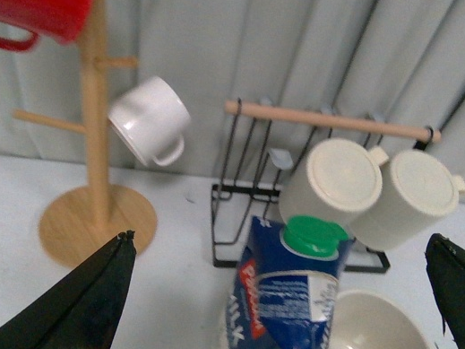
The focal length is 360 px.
The real-world width of the cup at (150, 118) is close to 6.7 centimetres.
